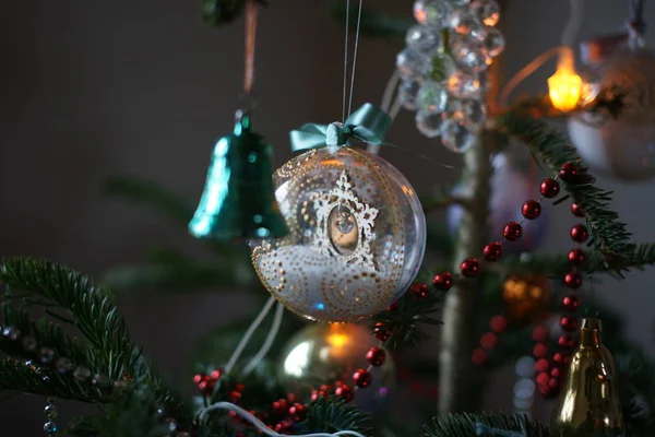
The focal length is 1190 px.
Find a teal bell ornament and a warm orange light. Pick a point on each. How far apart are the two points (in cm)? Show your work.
Teal bell ornament: pixel (239, 189), depth ~ 51.8 cm
Warm orange light: pixel (564, 89), depth ~ 70.6 cm
Difference in the image plane ~ 19.0 cm
Depth difference = 70.6 - 51.8 = 18.8 cm
Total distance = sqrt(difference in the image plane**2 + depth difference**2) = sqrt(19.0**2 + 18.8**2) = 26.7 cm
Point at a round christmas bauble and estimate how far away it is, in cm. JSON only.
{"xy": [342, 236], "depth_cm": 54.5}
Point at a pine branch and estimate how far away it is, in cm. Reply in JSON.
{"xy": [579, 189], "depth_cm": 57.3}
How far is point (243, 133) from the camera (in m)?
0.53
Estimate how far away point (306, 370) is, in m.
0.67
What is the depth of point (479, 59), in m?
0.67
